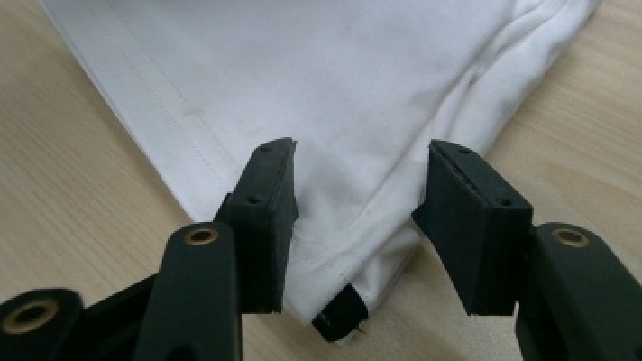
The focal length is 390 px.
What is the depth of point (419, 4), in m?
0.151
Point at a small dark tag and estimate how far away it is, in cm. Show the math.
Pixel: (338, 322)
Edge pixels: (323, 336), (361, 297)
Span in pixels = √((361 - 323)² + (336 - 297)²) = 54 px
True span ≈ 1.3 cm
Distance from the camera = focal length × true span / span in pixels = 390 × 1.3 / 54 = 9.4 cm
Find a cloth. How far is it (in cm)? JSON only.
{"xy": [330, 37], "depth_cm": 14.9}
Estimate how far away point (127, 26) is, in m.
0.163
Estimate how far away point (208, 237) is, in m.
0.067
